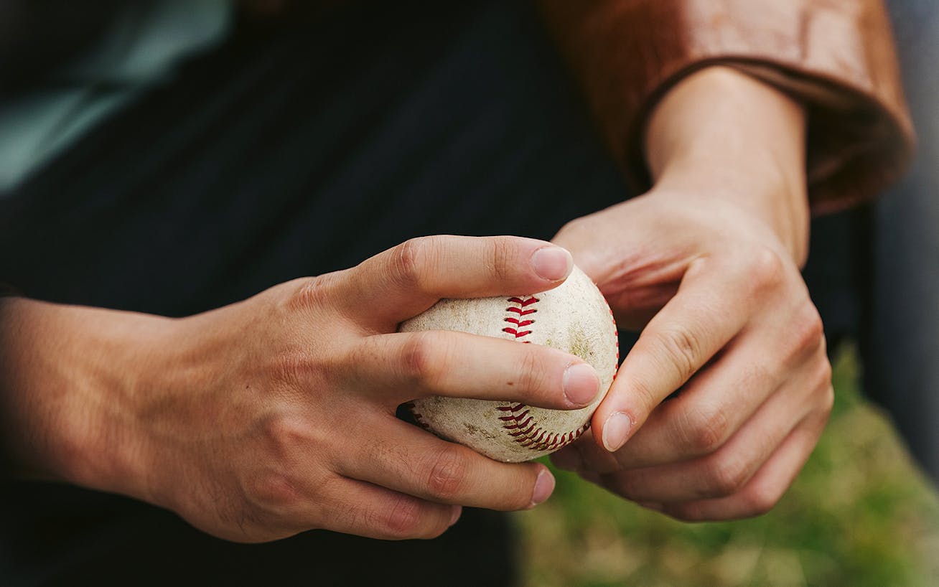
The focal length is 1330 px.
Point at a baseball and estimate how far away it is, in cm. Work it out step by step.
Position in the image: (533, 325)
Edges: (450, 440), (598, 289)
Apparent size = sqrt((598 - 450)^2 + (440 - 289)^2) = 211 px
True size ≈ 7.2 cm
Distance = focal length * true size / apparent size = 1330 * 7.2 / 211 = 45.4 cm
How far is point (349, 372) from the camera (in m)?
0.43
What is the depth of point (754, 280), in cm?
48.5
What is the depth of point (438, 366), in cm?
41.8
